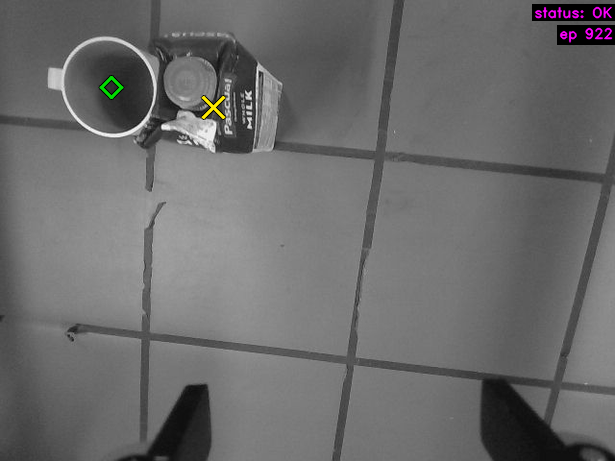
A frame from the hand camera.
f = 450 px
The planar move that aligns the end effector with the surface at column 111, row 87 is 8 in to the left and 7 in up.
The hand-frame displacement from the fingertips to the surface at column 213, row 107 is 3 in to the left, 5 in up and 5 in forward.
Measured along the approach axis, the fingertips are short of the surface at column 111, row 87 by 12 in.
